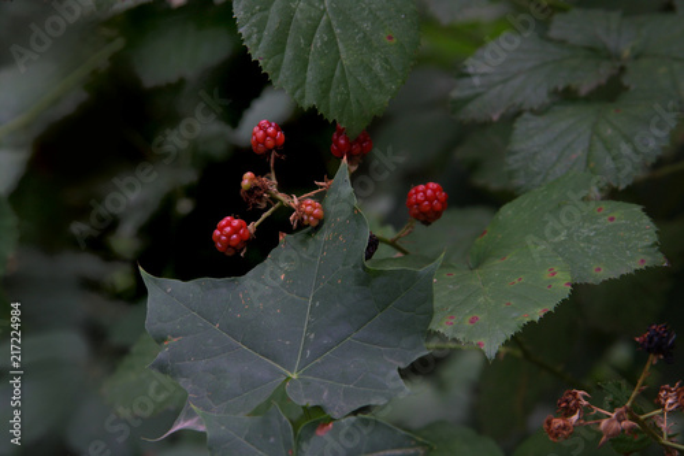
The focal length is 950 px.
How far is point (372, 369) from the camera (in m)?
0.301
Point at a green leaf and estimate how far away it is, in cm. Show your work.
Location: (296, 322)
Edges: (153, 363), (430, 292)
Span in pixels = √((430 - 153)² + (363 - 292)²) = 286 px
True span ≈ 9.3 cm
Distance from the camera = focal length · true span / span in pixels = 950 · 9.3 / 286 = 30.9 cm
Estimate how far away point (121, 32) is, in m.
0.444
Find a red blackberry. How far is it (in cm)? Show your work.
Location: (427, 203)
Edges: (415, 218), (439, 185)
Span in pixels = √((439 - 415)² + (218 - 185)²) = 41 px
True span ≈ 1.5 cm
Distance from the camera = focal length · true span / span in pixels = 950 · 1.5 / 41 = 34.8 cm
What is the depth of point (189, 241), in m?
0.420
